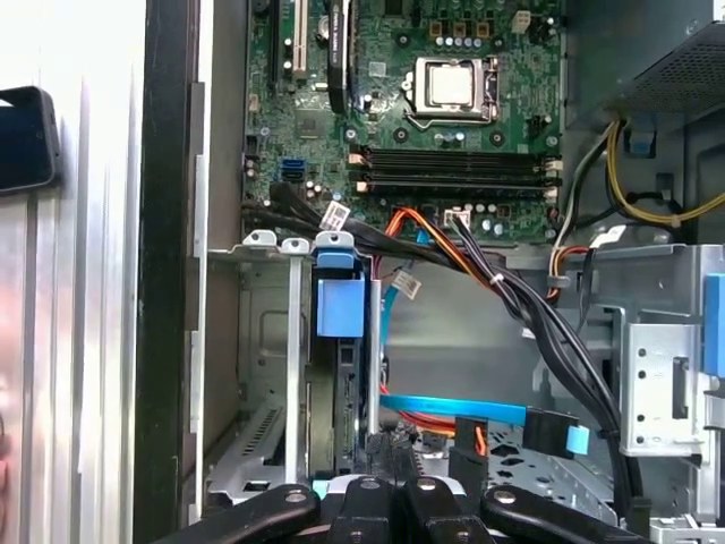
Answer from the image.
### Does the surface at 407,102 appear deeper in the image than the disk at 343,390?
Yes

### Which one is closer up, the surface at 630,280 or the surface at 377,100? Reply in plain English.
Of the surface at 630,280 and the surface at 377,100, nearest the camera position is the surface at 630,280.

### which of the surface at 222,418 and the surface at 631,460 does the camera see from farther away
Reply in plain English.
Between the surface at 222,418 and the surface at 631,460, the greater distance from the camera belongs to the surface at 222,418.

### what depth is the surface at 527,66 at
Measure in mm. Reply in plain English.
The surface at 527,66 appears at a camera distance of 350 millimetres.

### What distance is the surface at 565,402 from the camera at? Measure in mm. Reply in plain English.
The z-distance from the camera to the surface at 565,402 is 341 millimetres.

